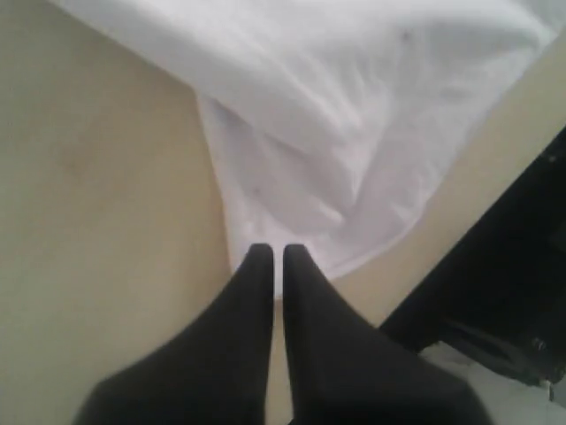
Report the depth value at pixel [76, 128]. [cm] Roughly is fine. It's roughly 18 centimeters from the lens.
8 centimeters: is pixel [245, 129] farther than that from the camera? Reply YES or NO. YES
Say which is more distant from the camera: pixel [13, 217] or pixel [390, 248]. pixel [390, 248]
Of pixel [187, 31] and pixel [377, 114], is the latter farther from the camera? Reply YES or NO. YES
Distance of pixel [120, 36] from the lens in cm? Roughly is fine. 17 centimeters, roughly.
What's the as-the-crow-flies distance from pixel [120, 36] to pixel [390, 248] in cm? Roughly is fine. 17 centimeters or so.
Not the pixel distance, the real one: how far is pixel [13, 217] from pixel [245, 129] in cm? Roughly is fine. Roughly 10 centimeters in a straight line.
